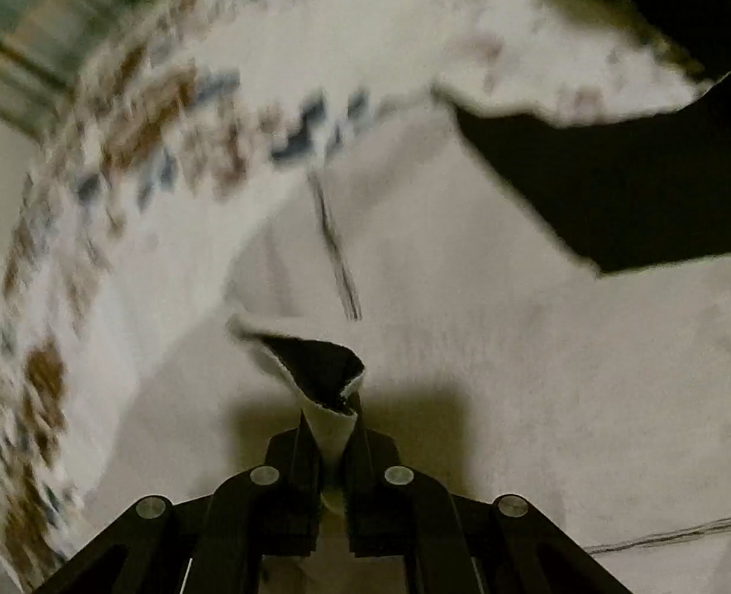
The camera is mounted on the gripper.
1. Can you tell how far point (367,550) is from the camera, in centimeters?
6.5 centimeters
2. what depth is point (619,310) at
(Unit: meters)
0.111 meters
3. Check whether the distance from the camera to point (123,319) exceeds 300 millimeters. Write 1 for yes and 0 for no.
0
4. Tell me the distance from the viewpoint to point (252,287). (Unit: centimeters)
17.0 centimeters
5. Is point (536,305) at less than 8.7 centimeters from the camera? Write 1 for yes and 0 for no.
0
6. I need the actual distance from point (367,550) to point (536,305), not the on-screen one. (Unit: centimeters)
9.9 centimeters
